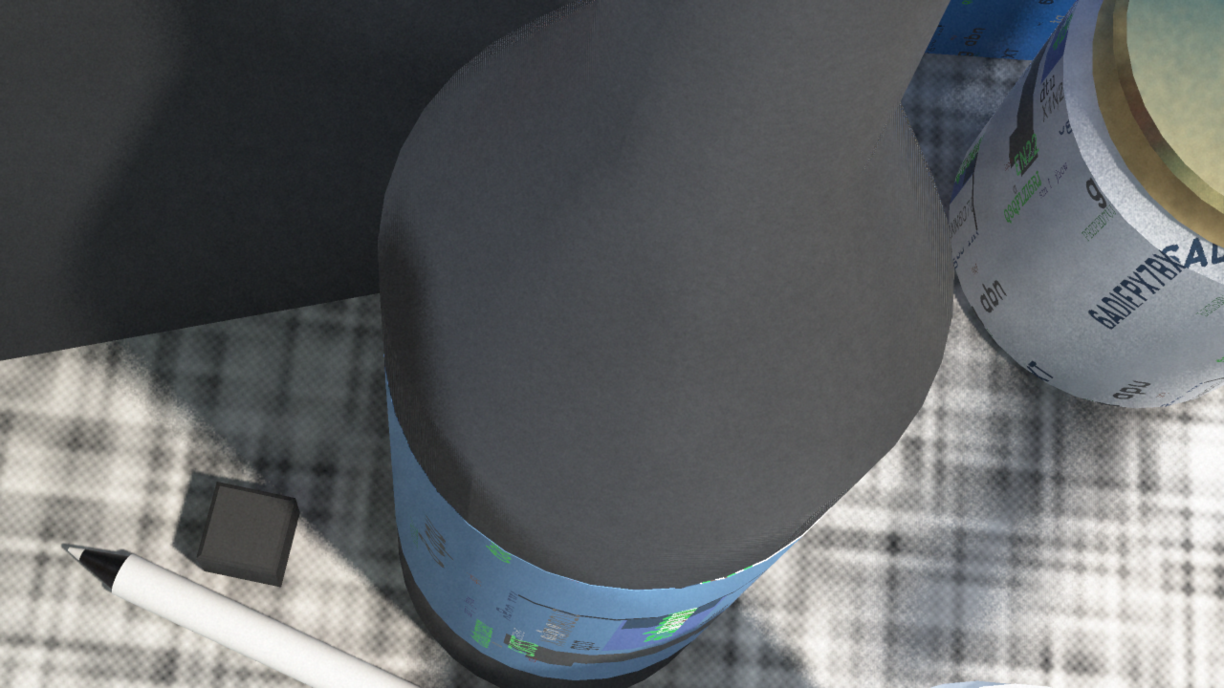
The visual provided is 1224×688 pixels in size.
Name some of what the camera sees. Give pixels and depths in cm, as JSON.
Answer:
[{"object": "block", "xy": [249, 534], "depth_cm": 38.3}]

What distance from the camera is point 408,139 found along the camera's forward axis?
0.760 ft

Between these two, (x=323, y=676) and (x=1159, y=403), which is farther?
(x=1159, y=403)

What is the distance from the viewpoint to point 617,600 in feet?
0.865

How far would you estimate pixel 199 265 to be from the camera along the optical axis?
37.8 centimetres

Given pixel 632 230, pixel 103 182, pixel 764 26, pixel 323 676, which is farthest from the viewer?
pixel 323 676

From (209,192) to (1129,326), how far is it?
19.4 centimetres

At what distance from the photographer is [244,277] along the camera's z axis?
15.39 inches

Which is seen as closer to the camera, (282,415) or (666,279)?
(666,279)

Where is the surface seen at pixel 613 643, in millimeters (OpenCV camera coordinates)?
(0, 52, 308)

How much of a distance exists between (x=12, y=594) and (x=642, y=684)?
141 millimetres

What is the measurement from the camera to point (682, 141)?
6.46 inches

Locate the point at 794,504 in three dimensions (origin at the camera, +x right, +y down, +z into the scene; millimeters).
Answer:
(23, 20, 220)

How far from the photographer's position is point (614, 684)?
379mm

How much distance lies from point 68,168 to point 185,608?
0.111m

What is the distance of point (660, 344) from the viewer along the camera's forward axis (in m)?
0.192

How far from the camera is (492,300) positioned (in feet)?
0.666

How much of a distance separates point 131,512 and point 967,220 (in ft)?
0.672
